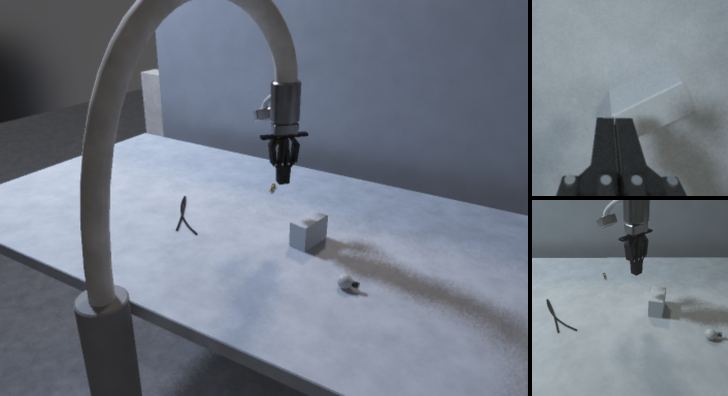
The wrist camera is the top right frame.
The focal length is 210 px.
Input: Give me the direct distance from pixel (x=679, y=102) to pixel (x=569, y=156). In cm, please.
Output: 19.4 centimeters
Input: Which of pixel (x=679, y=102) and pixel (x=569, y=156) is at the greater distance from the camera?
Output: pixel (x=569, y=156)
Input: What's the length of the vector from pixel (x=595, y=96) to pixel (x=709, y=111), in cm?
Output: 16.1 centimeters
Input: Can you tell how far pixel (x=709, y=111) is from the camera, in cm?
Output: 30.9 centimeters
